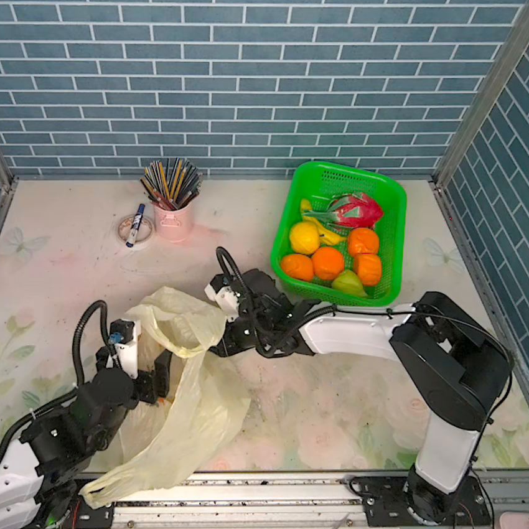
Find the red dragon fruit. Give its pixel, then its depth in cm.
(351, 210), 106.8 cm
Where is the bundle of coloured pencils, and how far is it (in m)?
(172, 185), 1.056 m
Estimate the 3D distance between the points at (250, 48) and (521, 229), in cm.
69.4
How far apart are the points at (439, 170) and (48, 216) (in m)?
1.05
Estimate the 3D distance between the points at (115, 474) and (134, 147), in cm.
76.8
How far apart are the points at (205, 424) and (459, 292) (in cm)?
66.0
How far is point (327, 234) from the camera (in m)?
1.07
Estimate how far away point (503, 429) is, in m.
0.84
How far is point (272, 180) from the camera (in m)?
1.25
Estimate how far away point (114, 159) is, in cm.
122.3
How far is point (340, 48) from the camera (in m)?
0.99
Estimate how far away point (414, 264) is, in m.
1.07
